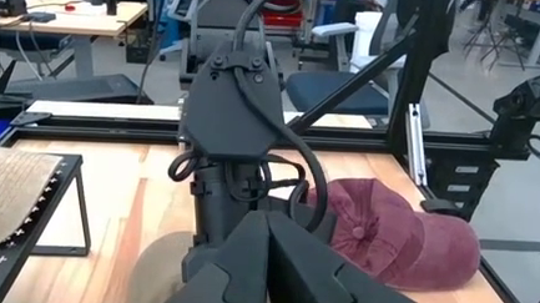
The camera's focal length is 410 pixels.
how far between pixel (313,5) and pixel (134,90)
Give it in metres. ~3.8 m
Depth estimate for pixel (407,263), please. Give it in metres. ~0.5 m
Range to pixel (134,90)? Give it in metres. ~1.5 m
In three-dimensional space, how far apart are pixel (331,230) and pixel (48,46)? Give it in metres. ~2.9 m
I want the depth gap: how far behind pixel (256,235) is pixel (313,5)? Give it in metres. ~4.7 m
